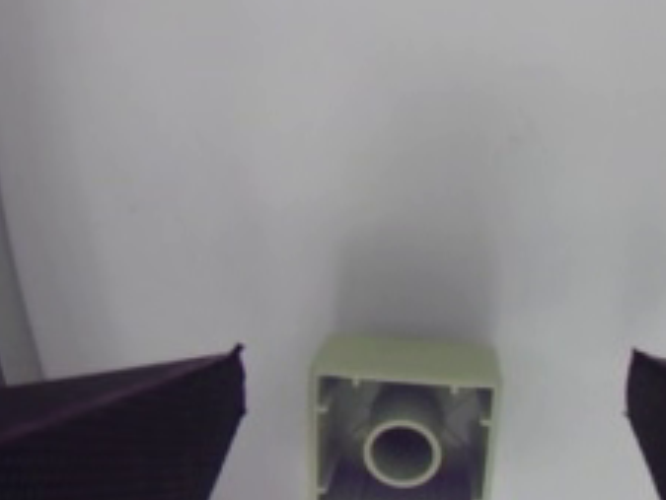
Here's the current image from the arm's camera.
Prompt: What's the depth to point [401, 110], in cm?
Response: ~12 cm.

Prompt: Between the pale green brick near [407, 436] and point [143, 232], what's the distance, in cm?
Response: ~7 cm.

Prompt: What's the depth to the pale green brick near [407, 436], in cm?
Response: ~11 cm.

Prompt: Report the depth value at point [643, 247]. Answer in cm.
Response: ~12 cm.

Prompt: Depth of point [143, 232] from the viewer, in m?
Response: ~0.13 m.

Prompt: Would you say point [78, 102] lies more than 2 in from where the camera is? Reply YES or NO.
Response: YES.

